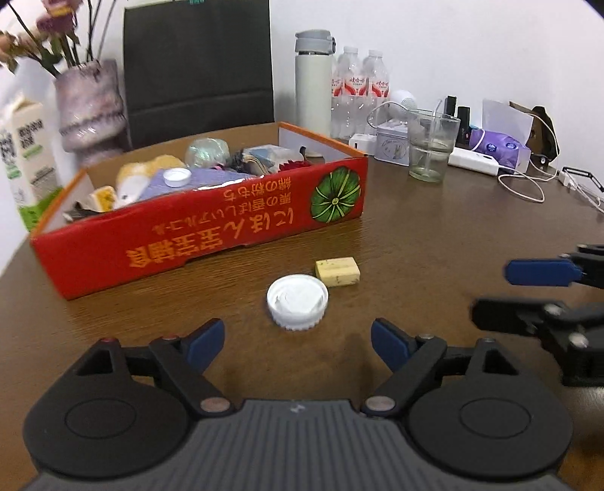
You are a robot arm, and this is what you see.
Taking depth into account, the point at 504,192 and the point at 96,59 are 71.9 centimeters apart.
Measured from the camera, the point at 372,405 is 5.9 centimeters away.
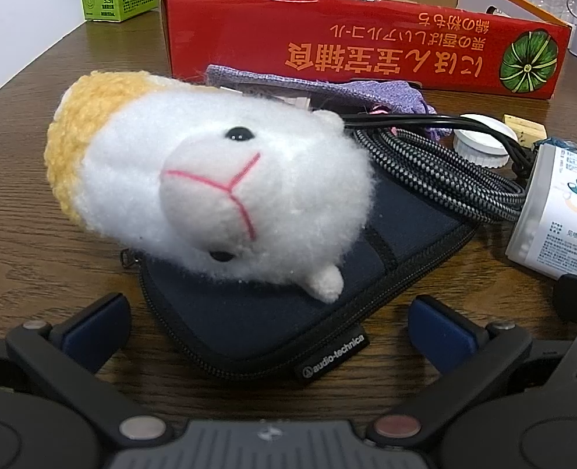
Taking depth into account, the point at 565,218 and the point at 258,101 are 12.7 centimeters apart.
Measured from the camera, the point at 29,129 is 25.4 centimeters away.
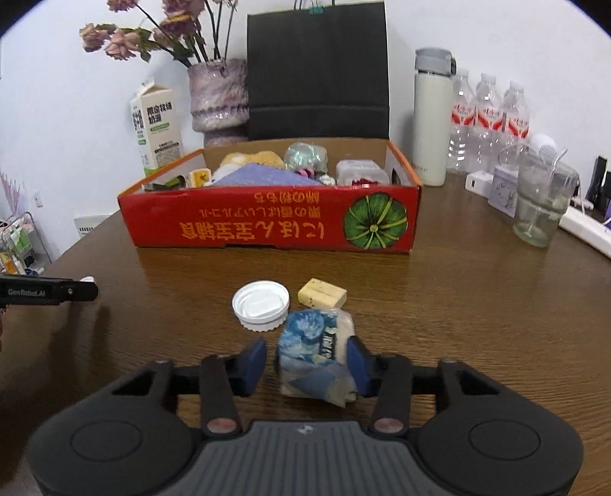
Taking depth into account, the point at 432,384 and the point at 321,394 are 5.5 centimeters apart.
Measured from the camera, the point at 512,86 is 35.5 centimeters away.
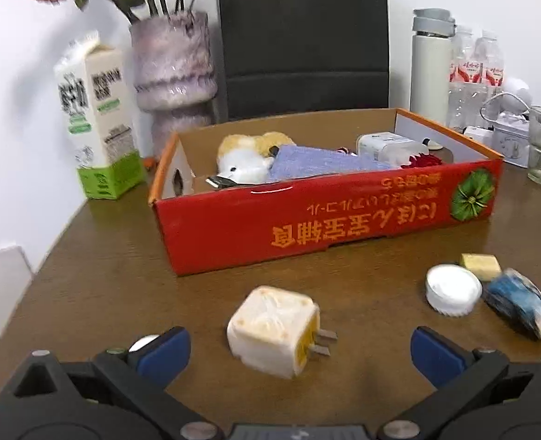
Taking depth into account, the point at 153,55 and the point at 237,178 are 25.0 centimeters apart.
Measured from the camera, the point at 422,9 is 41.8 centimeters away.
